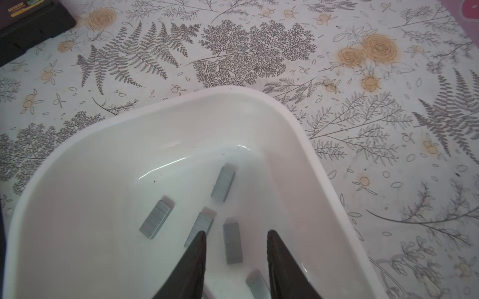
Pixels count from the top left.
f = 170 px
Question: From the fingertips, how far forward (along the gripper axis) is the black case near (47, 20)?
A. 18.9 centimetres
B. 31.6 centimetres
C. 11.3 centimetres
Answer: A. 18.9 centimetres

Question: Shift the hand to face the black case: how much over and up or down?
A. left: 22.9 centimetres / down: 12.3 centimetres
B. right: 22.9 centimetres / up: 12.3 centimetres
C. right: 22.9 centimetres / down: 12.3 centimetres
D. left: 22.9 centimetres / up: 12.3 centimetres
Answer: D. left: 22.9 centimetres / up: 12.3 centimetres

